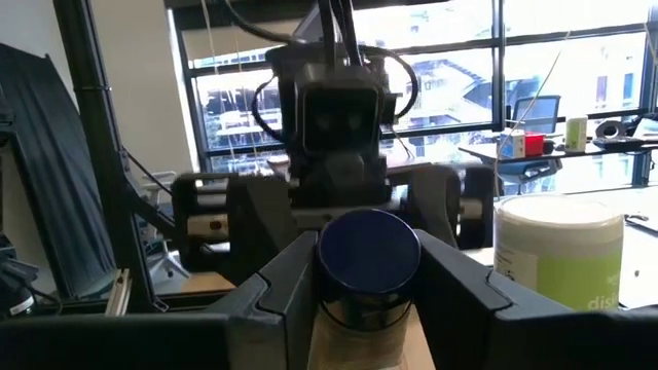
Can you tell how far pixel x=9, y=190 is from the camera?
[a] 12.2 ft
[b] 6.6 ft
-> [b] 6.6 ft
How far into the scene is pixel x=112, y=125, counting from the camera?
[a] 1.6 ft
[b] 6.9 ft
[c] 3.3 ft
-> [a] 1.6 ft
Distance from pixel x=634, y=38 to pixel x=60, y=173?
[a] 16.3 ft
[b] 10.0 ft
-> [a] 16.3 ft
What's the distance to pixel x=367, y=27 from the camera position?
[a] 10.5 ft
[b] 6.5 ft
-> [a] 10.5 ft
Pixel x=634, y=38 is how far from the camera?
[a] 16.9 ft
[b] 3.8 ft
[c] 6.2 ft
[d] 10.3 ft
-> [d] 10.3 ft
